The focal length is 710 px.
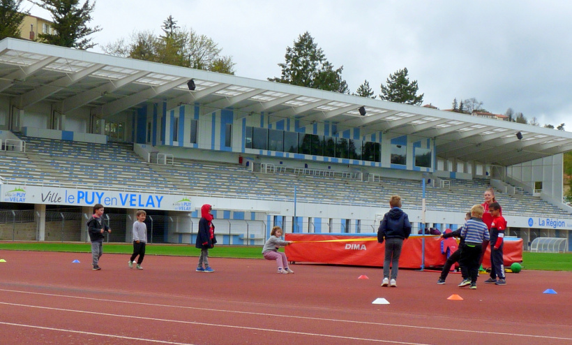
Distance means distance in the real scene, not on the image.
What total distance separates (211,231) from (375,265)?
6174mm

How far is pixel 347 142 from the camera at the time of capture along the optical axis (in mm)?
60000

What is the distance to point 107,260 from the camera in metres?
23.0

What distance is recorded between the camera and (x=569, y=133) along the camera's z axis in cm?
6191

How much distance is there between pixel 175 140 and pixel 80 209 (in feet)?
36.4

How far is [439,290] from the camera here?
44.5ft

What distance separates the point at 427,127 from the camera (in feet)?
189

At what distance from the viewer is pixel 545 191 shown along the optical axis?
7119 centimetres

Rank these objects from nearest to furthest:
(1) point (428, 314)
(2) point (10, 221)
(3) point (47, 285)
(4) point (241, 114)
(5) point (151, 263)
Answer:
(1) point (428, 314) < (3) point (47, 285) < (5) point (151, 263) < (2) point (10, 221) < (4) point (241, 114)

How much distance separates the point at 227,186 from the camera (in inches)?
1951

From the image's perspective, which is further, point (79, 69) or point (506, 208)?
point (506, 208)

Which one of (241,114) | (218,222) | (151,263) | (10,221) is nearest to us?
(151,263)

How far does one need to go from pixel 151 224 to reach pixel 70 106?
13.5m

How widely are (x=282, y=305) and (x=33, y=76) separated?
37570mm

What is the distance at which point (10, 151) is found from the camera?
4450 centimetres

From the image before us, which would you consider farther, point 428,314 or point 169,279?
point 169,279

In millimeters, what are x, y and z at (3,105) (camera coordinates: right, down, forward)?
(-19666, -4680, 49281)

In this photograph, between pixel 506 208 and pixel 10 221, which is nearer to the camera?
pixel 10 221

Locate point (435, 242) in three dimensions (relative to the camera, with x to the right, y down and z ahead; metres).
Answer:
(4.26, 2.00, 20.19)

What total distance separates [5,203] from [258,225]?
15.6m

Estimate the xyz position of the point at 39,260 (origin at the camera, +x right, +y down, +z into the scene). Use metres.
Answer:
(-7.55, 2.70, 21.70)

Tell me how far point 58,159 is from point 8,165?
451 cm

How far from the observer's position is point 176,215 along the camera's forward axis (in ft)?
150
